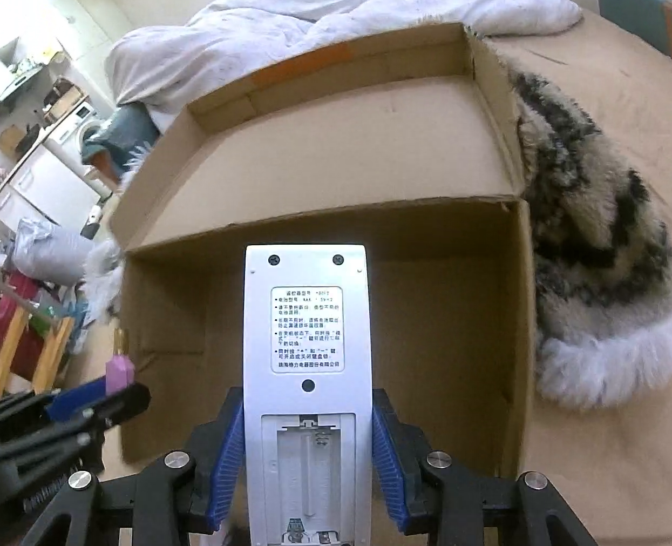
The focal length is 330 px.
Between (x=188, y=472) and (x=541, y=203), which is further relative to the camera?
(x=541, y=203)

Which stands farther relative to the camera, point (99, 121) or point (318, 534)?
point (99, 121)

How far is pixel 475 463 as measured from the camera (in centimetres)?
19.7

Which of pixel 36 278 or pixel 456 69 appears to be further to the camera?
pixel 36 278

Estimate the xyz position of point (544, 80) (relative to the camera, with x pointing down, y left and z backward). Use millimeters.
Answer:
(-153, -162, -187)

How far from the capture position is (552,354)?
0.19 m

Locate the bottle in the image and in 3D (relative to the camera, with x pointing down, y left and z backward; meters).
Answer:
(119, 373), at (0.058, 0.130, -0.162)

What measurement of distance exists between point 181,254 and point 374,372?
0.582ft

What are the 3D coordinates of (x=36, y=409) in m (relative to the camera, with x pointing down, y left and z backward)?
(0.076, 0.181, -0.126)

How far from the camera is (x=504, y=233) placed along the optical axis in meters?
0.17

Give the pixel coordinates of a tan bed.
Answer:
(635, 452)

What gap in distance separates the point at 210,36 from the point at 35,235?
5.475 feet

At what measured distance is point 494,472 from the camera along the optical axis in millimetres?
176

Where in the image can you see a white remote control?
(306, 371)

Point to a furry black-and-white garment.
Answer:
(597,262)

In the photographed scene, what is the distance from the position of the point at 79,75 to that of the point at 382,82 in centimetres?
330.1

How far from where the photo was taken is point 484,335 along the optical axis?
22.0cm

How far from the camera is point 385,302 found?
0.25m

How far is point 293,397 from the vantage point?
10.2 cm

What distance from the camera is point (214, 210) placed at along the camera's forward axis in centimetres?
21.2

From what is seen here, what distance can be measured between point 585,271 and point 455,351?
5.26 inches
